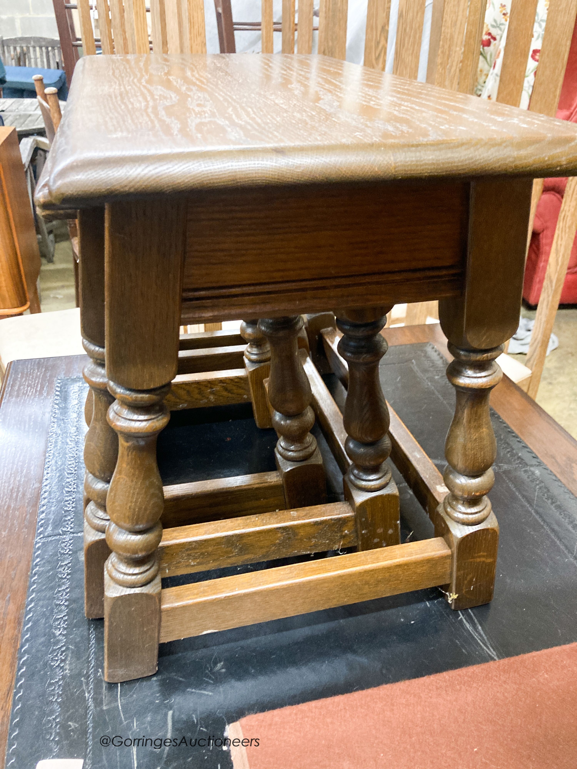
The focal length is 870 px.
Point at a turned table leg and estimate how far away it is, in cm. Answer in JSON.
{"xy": [138, 418], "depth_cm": 75.1}
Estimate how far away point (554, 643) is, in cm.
87.2
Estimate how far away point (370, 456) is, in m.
0.927
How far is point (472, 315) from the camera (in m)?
0.772
